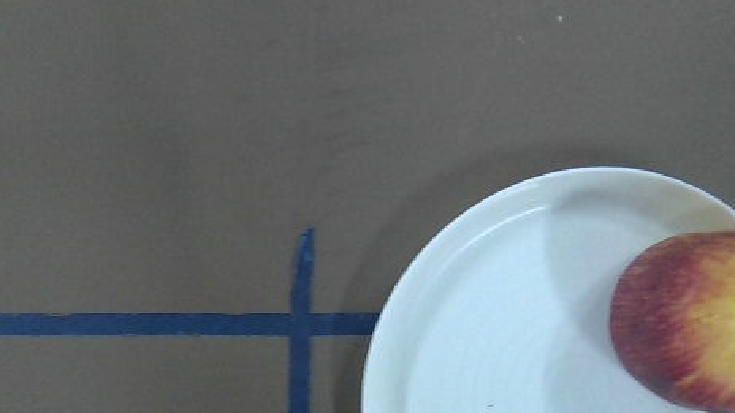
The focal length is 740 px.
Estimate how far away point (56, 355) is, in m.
0.318
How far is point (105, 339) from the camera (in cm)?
31.7
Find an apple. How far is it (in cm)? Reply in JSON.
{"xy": [721, 312], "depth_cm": 26.3}
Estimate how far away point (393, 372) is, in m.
0.309
